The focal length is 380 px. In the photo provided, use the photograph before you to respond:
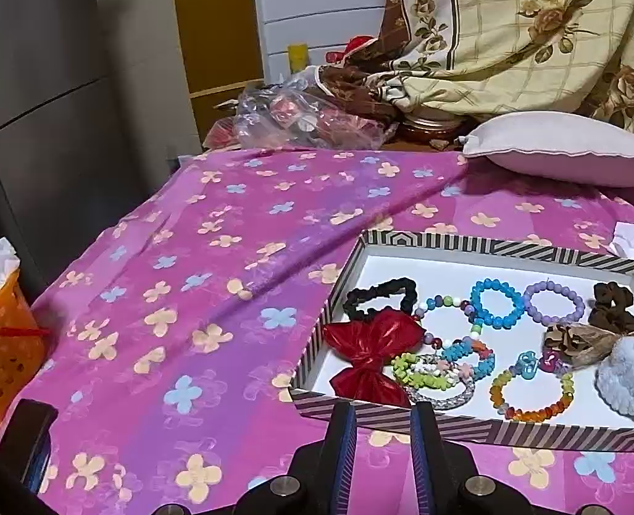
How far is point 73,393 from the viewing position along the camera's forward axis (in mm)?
340

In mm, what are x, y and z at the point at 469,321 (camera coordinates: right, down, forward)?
(143, 59, 334)

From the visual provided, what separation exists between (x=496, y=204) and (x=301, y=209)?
0.299 meters

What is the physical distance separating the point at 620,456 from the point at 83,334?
59.2 centimetres

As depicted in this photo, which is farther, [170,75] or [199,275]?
[170,75]

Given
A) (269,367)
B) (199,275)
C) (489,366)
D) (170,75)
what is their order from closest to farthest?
(489,366) → (269,367) → (199,275) → (170,75)

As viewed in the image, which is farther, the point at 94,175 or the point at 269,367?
the point at 94,175

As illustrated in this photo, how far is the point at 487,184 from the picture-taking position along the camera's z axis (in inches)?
23.01

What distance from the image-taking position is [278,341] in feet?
1.178

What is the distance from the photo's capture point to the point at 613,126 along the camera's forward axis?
48.5 centimetres

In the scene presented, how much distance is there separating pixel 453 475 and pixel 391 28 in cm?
106.0

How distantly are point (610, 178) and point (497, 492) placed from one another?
2.089 feet

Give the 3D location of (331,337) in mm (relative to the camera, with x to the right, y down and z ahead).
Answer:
(12, 67, 315)

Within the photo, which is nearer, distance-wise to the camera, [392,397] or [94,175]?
[392,397]

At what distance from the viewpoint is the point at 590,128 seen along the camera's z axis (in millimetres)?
482

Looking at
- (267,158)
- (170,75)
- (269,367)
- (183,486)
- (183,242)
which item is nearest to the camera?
(183,486)

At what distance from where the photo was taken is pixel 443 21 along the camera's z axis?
34.72 inches

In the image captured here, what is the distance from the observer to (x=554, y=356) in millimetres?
261

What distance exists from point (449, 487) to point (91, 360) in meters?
0.427

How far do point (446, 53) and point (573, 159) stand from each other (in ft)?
1.927

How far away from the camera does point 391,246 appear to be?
0.432 metres

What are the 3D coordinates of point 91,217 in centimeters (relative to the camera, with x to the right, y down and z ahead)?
(-81.9, -17.1, 119.4)

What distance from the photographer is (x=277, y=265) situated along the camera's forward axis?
43.9cm
